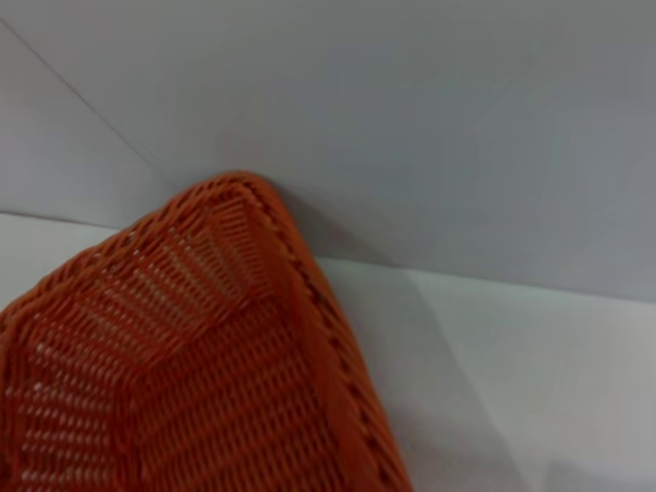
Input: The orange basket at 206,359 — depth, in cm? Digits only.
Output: 45.3
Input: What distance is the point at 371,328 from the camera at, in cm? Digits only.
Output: 43.5
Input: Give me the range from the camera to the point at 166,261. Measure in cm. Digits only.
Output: 42.3
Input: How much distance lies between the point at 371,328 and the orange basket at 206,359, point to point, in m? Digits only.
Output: 0.123
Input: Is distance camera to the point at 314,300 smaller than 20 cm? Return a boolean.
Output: False
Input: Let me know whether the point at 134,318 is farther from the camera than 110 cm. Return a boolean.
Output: False
